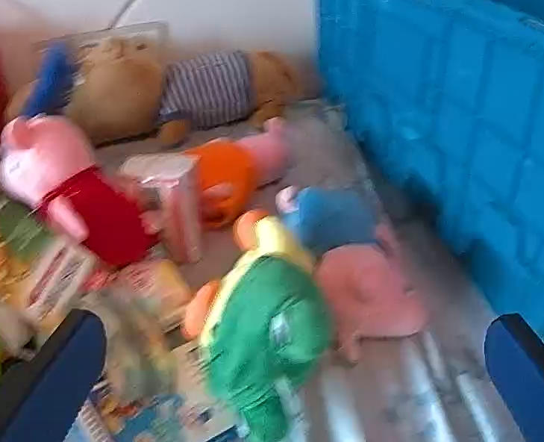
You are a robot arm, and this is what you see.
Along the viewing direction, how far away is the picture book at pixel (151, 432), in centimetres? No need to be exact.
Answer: About 33 cm.
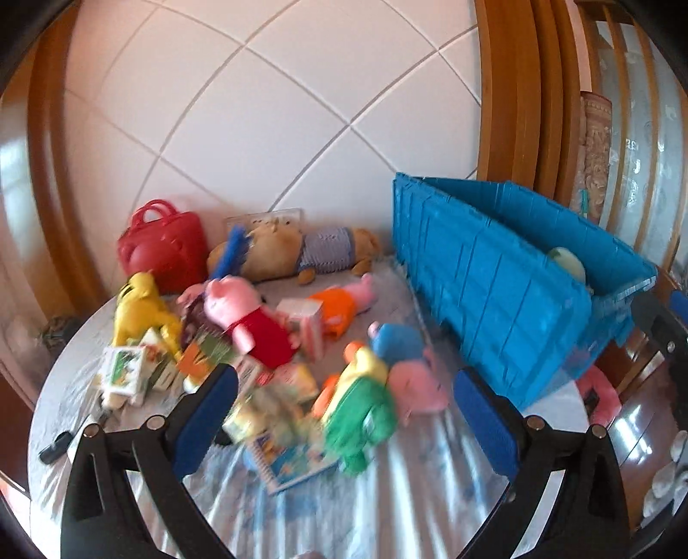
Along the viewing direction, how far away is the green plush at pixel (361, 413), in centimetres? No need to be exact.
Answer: About 28 cm.
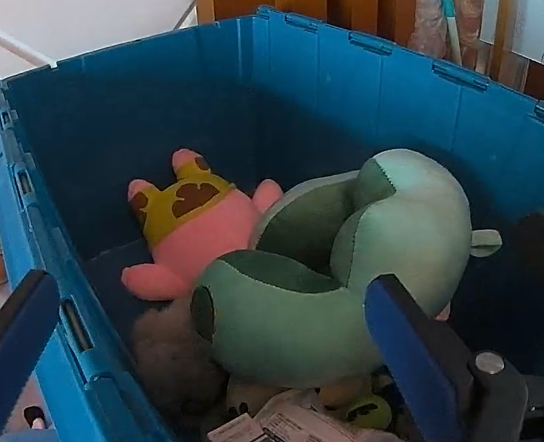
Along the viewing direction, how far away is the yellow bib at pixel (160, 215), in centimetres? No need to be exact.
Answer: About 51 cm.
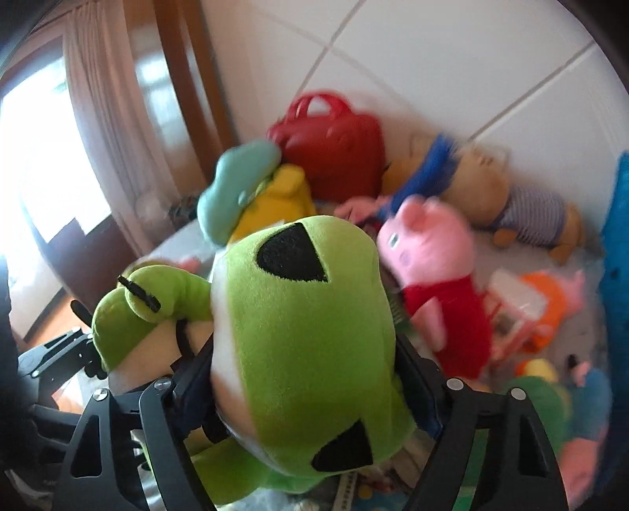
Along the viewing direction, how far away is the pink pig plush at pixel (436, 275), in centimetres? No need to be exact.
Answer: About 21 cm.
